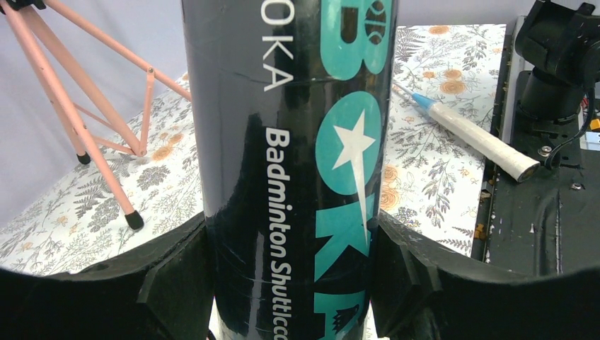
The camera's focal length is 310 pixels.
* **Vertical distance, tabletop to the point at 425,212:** 0 centimeters
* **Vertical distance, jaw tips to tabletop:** 20 centimeters
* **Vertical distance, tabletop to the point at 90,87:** 16 centimeters
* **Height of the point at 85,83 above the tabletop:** 17 centimeters
